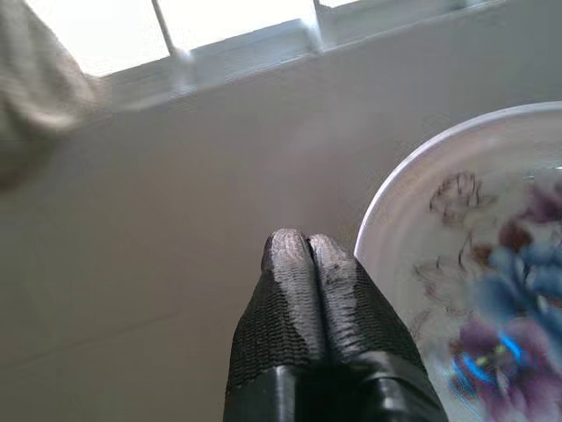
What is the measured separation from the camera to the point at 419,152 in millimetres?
202

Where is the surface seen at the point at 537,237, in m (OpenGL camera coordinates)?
(0.144, -0.016, -0.198)

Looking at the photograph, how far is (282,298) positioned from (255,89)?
1.065ft

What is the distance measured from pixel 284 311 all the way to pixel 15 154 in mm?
397

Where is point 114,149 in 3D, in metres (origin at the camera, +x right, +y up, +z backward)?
(-0.172, 0.063, -0.366)

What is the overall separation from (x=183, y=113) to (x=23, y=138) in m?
0.163

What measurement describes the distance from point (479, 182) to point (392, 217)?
0.180ft

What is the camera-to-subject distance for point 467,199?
0.690 feet

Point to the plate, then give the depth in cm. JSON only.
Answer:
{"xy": [474, 280], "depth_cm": 20.6}

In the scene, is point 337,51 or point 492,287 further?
point 337,51

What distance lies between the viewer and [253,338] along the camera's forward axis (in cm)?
6.2

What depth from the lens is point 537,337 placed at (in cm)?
18.5

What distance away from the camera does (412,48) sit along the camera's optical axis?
1.176 ft

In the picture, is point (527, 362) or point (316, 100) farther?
point (316, 100)

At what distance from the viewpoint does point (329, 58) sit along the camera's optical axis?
0.356 m

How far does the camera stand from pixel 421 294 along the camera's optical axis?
21.0 centimetres

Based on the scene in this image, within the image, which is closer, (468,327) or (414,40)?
(468,327)

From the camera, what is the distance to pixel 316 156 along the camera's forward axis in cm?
38.4
